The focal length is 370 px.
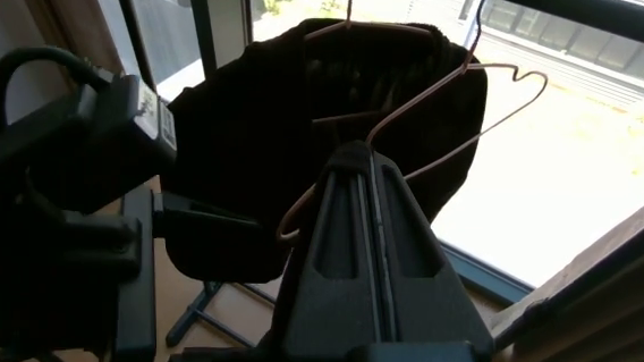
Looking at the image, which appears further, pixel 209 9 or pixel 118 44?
pixel 118 44

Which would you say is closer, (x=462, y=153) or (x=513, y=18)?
(x=462, y=153)

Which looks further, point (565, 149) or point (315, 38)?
point (565, 149)

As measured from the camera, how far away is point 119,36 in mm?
1545

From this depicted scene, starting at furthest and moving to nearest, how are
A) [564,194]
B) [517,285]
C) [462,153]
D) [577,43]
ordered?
1. [517,285]
2. [564,194]
3. [577,43]
4. [462,153]

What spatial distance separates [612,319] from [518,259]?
0.494 meters

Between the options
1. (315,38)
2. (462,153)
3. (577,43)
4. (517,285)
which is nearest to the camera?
(315,38)

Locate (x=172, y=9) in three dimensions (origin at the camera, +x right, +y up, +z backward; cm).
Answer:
(-55.7, 64.1, -139.1)

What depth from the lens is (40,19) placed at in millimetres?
1350

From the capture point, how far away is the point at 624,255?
38.7 cm

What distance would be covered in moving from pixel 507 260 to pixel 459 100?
1.075 m

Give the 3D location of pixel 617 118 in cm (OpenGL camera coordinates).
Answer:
(69.0, 14.6, -83.0)

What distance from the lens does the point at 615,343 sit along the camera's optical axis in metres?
0.876

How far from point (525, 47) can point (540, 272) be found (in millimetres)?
867

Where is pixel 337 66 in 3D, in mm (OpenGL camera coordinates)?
(19, 145, -468)

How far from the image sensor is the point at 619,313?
0.818 meters

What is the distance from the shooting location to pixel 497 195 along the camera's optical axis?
120.1 centimetres

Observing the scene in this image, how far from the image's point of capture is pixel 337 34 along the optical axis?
0.422m

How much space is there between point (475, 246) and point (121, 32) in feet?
5.492

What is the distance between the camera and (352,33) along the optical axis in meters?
0.427

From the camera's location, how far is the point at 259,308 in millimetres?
1339

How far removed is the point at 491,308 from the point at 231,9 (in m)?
1.406

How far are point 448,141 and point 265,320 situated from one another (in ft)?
3.344
